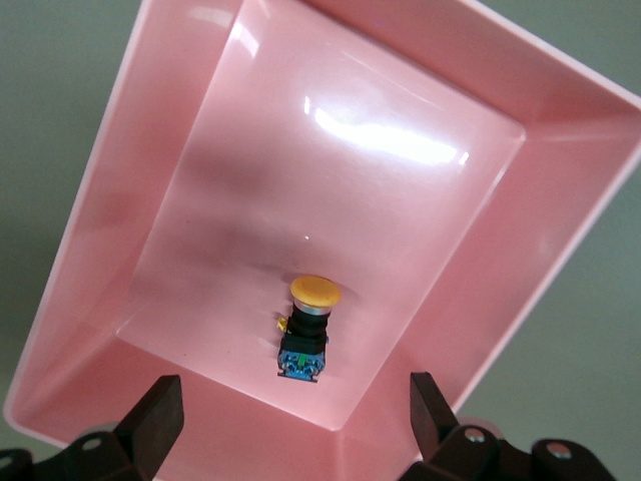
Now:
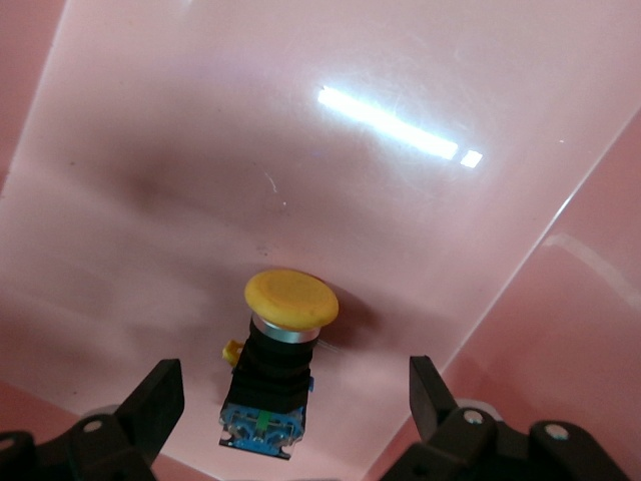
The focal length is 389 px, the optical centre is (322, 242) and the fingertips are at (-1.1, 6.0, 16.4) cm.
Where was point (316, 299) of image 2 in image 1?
[329, 291]
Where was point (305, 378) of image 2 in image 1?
[324, 336]
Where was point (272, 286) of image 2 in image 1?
[305, 285]
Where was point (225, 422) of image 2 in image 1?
[281, 361]
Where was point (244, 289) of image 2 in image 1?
[290, 287]
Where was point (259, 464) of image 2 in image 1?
[300, 386]
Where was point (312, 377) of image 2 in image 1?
[328, 336]
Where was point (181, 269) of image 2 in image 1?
[251, 277]
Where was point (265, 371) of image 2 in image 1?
[302, 331]
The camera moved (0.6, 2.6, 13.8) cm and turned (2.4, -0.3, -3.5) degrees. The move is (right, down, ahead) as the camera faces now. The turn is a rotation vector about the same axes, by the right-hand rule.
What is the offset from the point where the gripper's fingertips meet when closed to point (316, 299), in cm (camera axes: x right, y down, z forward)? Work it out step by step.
Same point in image 1: (329, 291)
Lens distortion: small, but the shift is too small to rely on once the turn is undone
Estimated depth ≈ 16.4 cm
Right of the camera = (x − centre x) × depth / focal length = (316 − 322) × 16.4 / 389 = -0.3 cm
Down from the camera = (y − centre y) × depth / focal length = (299 − 242) × 16.4 / 389 = 2.4 cm
Offset = (right, down, depth) − fingertips = (-0.3, 2.4, 16.4) − (-1.1, 6.0, 16.4) = (0.8, -3.6, 0.0) cm
Between the fingers? no
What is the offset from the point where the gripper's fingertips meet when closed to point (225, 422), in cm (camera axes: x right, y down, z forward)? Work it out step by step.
Same point in image 1: (281, 361)
Lens distortion: small
With the camera's turn undone = (281, 361) rotated by (-2.4, 0.3, 3.5) degrees = (275, 376)
Parallax in x = 275 − 225 = 50 px
Pixels from centre = 275 − 322 = -47 px
Depth = (focal length × move right − pixels from centre × move ahead) / parallax = (389 × 0.6 − (-47) × 13.8) / 50 = (233.4 − (-648.6)) / 50 = 882 / 50 = 17.6 cm
Right of the camera = (x − centre x) × depth / focal length = (225 − 322) × 17.6 / 389 = -4.4 cm
Down from the camera = (y − centre y) × depth / focal length = (422 − 242) × 17.6 / 389 = 8.1 cm
Offset = (right, down, depth) − fingertips = (-4.4, 8.1, 17.6) − (-1.1, 6.0, 16.4) = (-3.3, 2.1, 1.2) cm
Between the fingers? no
